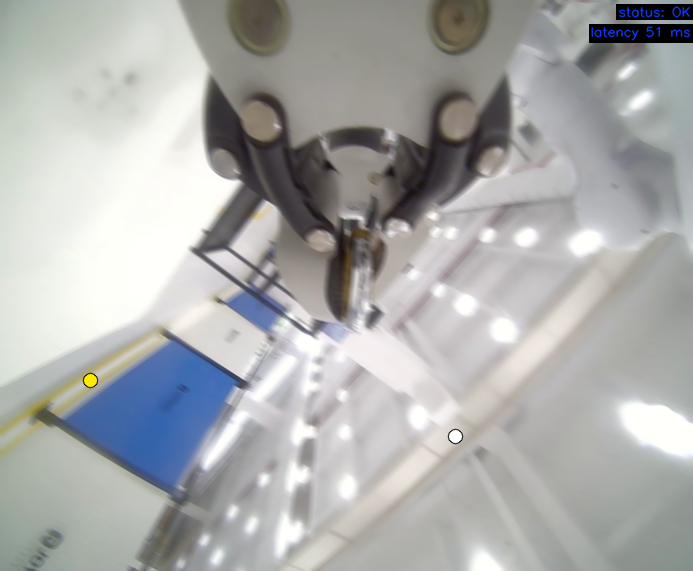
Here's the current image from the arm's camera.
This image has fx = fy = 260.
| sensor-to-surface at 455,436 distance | 9 feet. |
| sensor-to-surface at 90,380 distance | 6 feet. |
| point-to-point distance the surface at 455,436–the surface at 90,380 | 11 feet. |
